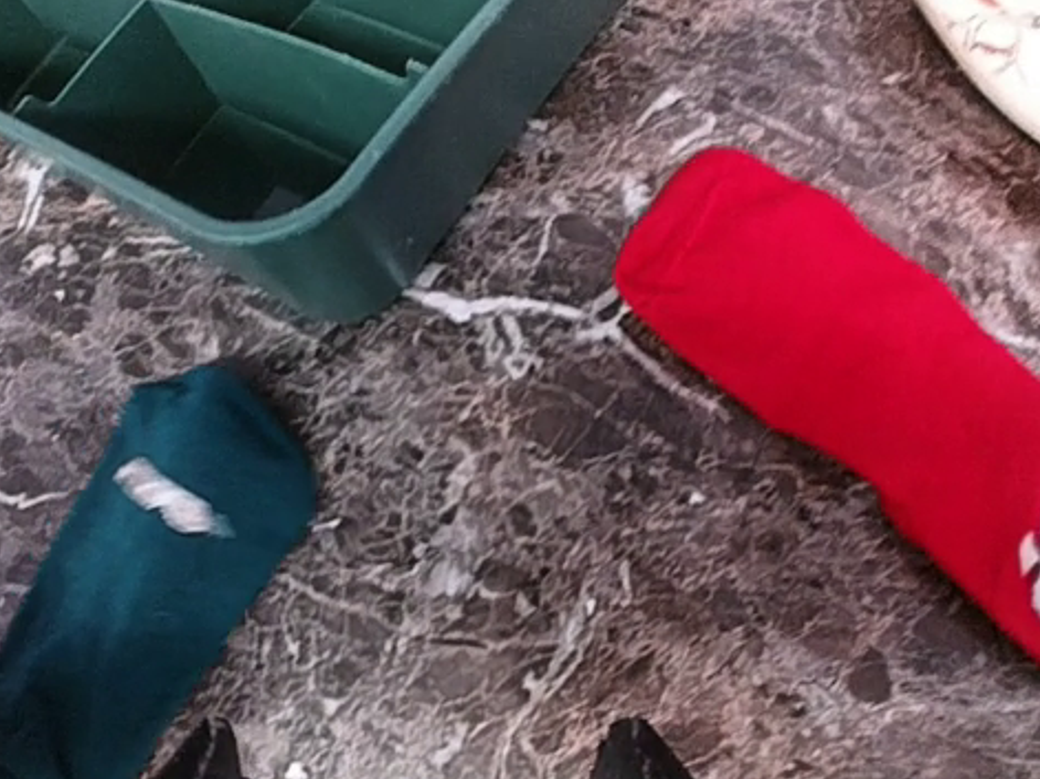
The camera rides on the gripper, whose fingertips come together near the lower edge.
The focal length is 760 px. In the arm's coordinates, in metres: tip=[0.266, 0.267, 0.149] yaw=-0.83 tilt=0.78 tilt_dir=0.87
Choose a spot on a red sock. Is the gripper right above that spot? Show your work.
Red sock: pixel (751, 270)
Where the gripper would land: (488, 674)
Offset right in the picture ≈ 0.083 m
Offset up in the picture ≈ 0.118 m
Picture right, in the arm's axes = (cos(yaw), sin(yaw)) = (cos(-0.83), sin(-0.83)) = (0.675, -0.738)
Picture up, in the arm's axes = (-sin(yaw), cos(yaw)) = (0.738, 0.675)
Move = offset right * picture right + offset up * picture up = 0.083 * (0.675, -0.738) + 0.118 * (0.738, 0.675) = (0.143, 0.018) m
New position = tip + move = (0.266, 0.267) + (0.143, 0.018) = (0.409, 0.285) m
Distance to move = sqrt(0.143^2 + 0.018^2) = 0.144 m
Lined up (within 0.02 m)? 0.144 >= 0.02, so no
